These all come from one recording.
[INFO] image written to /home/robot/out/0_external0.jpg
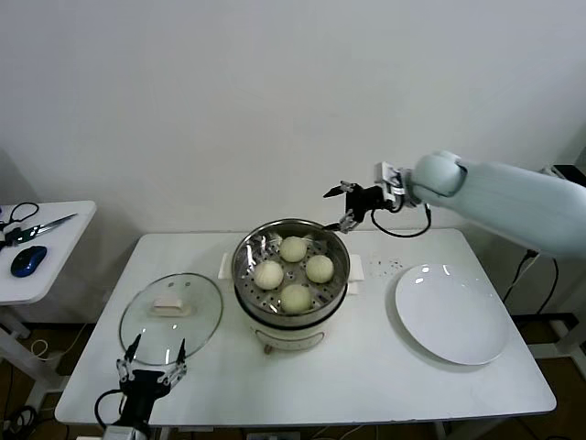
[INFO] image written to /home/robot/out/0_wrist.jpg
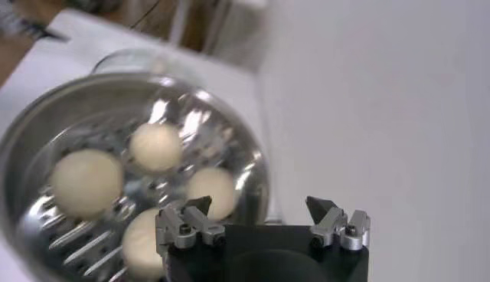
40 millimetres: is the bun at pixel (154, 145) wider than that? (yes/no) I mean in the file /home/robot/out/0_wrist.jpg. yes
